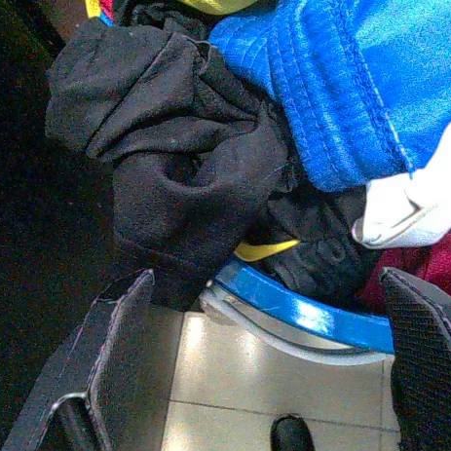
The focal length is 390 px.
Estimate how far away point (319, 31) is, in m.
0.142
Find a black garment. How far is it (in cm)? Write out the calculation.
Pixel: (148, 99)
Opposite edges: (51, 70), (248, 225)
Size in pixels = sqrt((248 - 51)**2 + (225 - 70)**2) = 251 px
True size ~ 10.8 cm
Depth = focal length * true size / size in pixels = 390 * 10.8 / 251 = 16.8 cm
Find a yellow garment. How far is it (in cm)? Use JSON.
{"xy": [247, 252], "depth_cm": 20.8}
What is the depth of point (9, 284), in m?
0.218
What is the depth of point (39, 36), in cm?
22.8
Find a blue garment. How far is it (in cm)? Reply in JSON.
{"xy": [371, 77], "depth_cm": 13.1}
